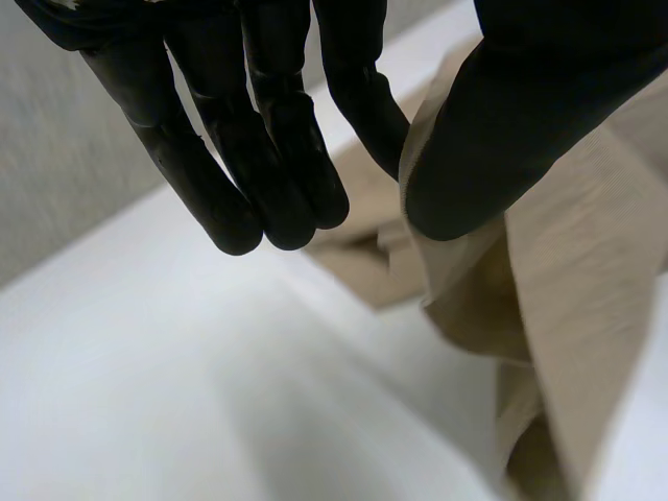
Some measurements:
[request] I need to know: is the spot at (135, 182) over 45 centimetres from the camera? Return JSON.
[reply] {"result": true}
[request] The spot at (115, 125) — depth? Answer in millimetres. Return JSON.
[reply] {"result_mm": 609}
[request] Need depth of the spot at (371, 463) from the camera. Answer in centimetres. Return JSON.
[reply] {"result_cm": 24.0}
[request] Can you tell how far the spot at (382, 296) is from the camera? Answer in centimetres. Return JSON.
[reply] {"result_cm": 33.2}
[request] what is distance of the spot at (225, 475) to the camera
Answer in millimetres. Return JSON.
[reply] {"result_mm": 264}
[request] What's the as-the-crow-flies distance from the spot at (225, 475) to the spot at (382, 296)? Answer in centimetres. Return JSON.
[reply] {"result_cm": 16.9}
